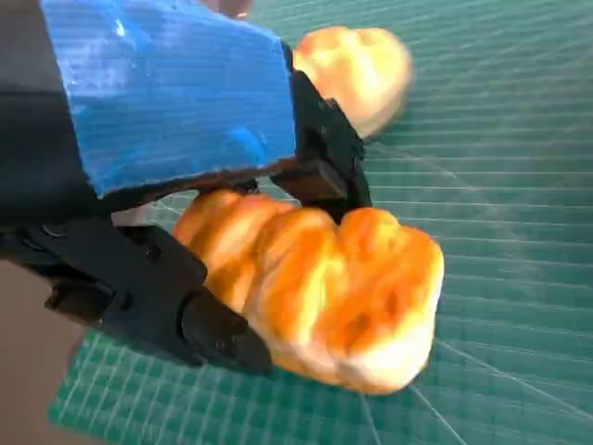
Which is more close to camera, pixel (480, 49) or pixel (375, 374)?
pixel (375, 374)

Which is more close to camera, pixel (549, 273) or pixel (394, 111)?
pixel (549, 273)

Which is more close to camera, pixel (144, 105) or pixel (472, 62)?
pixel (144, 105)

